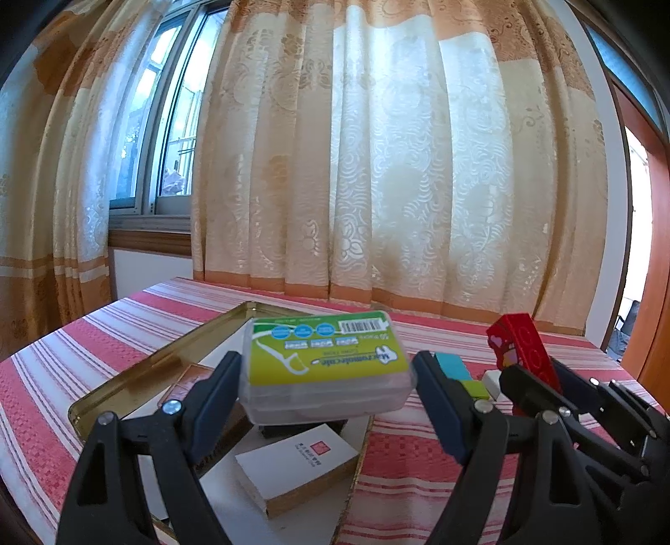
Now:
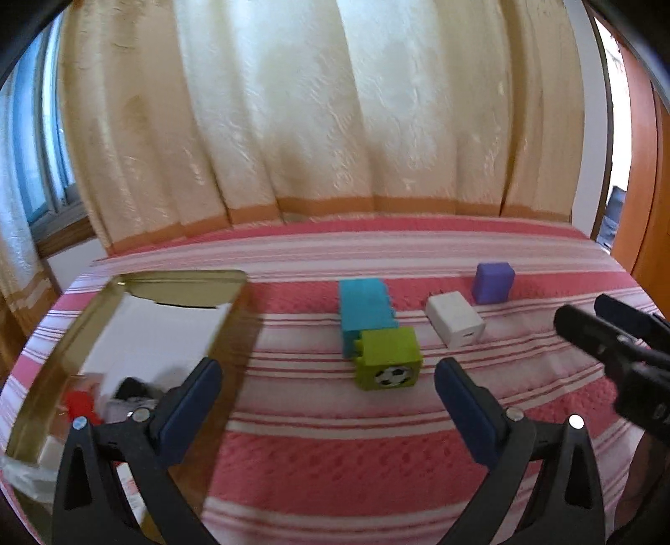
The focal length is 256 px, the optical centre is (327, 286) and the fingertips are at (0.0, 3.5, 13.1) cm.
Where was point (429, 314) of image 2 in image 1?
[484, 381]
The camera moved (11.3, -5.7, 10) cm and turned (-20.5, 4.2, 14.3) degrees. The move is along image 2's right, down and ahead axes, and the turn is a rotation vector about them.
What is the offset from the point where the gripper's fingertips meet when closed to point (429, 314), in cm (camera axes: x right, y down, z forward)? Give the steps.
Same point in image 1: (484, 381)
Lens distortion: too large to triangulate
Estimated depth ≈ 21.8 cm
Right of the camera ≈ 9.2 cm
Down from the camera ≈ 2.5 cm
Offset = (right, down, depth) − fingertips = (9.2, 2.5, 21.8) − (0.0, 3.5, 13.1) = (9.2, -1.0, 8.7) cm
Would the fingertips close on that exact spot? no
